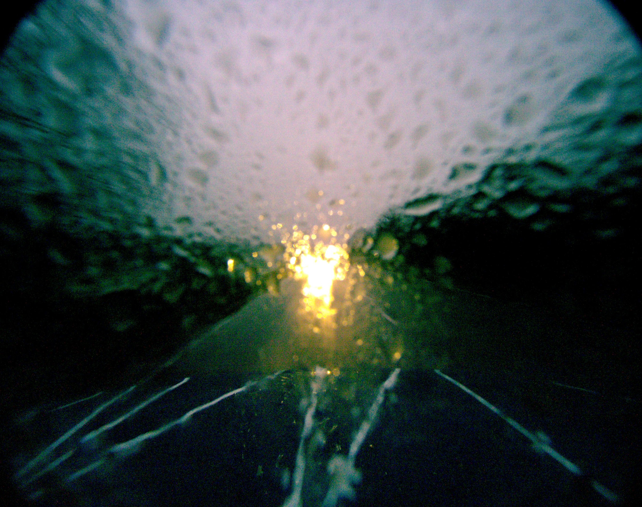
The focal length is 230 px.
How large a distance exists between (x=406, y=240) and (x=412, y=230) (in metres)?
4.05

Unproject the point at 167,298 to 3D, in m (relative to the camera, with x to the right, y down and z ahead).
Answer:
(-10.49, 2.87, 15.27)

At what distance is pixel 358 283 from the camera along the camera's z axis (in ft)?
40.6

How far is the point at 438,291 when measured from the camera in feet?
31.0

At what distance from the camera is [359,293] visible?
9.21 metres

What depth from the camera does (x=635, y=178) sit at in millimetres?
8048

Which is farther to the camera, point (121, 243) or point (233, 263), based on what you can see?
point (233, 263)

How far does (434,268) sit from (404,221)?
15.5 meters

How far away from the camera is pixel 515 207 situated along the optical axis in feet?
40.3

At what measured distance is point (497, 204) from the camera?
489 inches

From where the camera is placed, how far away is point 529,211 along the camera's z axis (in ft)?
36.7

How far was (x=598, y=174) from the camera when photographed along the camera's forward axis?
8.96 metres

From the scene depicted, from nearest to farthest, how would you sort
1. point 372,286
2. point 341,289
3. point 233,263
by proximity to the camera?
point 341,289, point 372,286, point 233,263

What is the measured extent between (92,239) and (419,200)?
26.4 m

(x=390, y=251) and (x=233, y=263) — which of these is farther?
(x=390, y=251)

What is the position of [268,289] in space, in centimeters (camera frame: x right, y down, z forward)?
(-270, 170, 1134)

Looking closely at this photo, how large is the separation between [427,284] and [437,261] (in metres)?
8.79

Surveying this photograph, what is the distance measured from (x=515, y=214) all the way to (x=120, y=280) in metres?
58.1

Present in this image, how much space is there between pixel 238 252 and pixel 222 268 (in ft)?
16.1

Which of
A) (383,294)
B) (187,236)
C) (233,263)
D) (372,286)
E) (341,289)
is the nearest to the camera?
(383,294)

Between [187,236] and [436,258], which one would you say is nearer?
[187,236]

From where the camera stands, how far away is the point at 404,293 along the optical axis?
918 cm

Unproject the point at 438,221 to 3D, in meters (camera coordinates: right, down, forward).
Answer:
(11.48, -3.36, 22.25)
